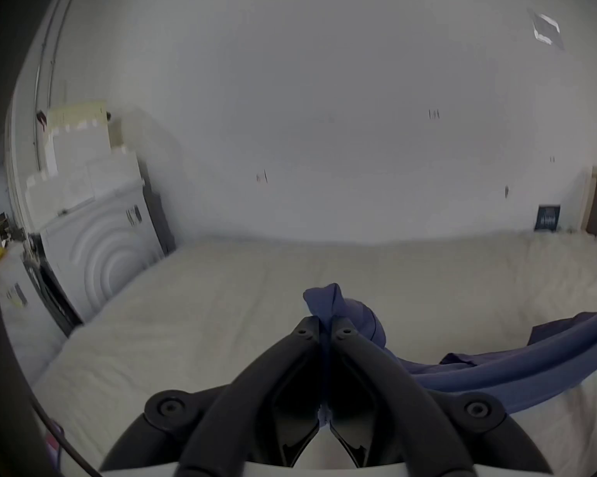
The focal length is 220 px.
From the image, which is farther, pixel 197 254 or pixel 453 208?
pixel 197 254

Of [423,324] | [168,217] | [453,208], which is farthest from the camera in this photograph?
[168,217]

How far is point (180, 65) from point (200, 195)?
61.4 centimetres

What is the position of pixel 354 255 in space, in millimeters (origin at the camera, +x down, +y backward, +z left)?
(57, -691, -180)

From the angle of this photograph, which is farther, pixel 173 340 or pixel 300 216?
pixel 300 216

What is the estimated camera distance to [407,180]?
685mm

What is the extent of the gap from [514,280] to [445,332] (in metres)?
0.29

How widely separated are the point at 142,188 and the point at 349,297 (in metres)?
1.01

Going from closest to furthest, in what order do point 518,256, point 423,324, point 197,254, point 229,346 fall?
point 423,324 < point 229,346 < point 518,256 < point 197,254

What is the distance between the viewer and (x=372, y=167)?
0.70 m

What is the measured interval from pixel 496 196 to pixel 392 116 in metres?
0.52

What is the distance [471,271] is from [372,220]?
401mm

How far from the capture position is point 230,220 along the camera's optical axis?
95.9 cm

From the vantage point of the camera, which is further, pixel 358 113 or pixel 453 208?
pixel 453 208

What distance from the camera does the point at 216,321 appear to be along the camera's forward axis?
0.49 m

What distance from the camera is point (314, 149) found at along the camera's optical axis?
727 mm

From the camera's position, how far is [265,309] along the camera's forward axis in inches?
20.47

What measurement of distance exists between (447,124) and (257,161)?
0.71m

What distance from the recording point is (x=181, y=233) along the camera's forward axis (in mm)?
1086

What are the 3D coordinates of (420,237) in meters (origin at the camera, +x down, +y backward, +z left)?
(0.000, -0.745, -0.460)

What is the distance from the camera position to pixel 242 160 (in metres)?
0.81

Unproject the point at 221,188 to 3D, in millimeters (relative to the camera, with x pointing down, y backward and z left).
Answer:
(-208, -896, 333)

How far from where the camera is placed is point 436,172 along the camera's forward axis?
640 mm
